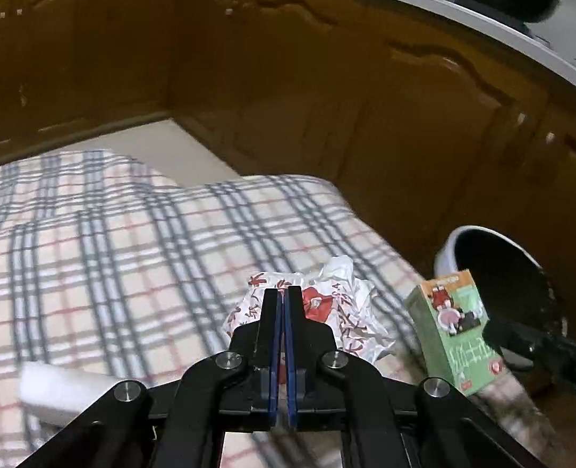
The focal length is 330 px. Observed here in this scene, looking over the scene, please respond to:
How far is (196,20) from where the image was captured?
1.032m

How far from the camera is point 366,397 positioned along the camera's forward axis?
0.221 feet

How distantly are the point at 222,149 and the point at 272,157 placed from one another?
293 millimetres

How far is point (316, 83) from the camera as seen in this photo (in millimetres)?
808

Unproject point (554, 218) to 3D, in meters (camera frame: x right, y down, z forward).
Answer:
(0.546, -0.021, 0.509)

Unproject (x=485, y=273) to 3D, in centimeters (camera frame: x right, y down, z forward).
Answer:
(29.0, 6.2, 41.9)

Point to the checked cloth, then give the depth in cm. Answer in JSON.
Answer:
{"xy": [28, 268], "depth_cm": 23.2}

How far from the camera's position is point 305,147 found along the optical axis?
929 mm

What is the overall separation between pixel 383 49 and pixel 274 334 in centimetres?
73.1

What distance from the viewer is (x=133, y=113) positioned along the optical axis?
1.300 metres

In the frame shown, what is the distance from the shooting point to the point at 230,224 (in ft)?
1.095

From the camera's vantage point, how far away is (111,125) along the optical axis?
1.248 m

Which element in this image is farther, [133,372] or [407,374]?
[407,374]

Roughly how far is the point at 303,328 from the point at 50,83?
1.359m

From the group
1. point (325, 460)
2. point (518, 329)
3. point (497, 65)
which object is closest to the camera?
point (518, 329)

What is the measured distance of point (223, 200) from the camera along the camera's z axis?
1.167 ft

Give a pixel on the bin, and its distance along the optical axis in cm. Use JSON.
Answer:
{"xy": [502, 275], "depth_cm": 40.7}

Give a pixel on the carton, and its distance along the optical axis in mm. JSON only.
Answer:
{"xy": [451, 326], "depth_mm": 189}

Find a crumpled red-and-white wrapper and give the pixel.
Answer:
(350, 313)

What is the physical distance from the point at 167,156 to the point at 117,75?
42.7cm

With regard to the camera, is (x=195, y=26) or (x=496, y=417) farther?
(x=195, y=26)
